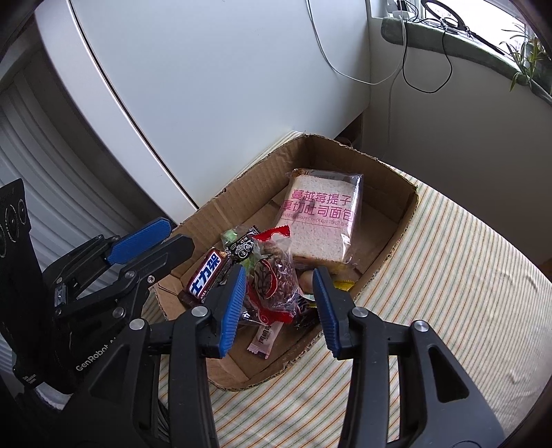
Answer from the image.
> What length does the red-topped dark snack bag at pixel (275, 277) have?
That's around 0.069 m.
> The cardboard box at pixel (252, 200) and the red-topped dark snack bag at pixel (275, 277): distance?
0.128 m
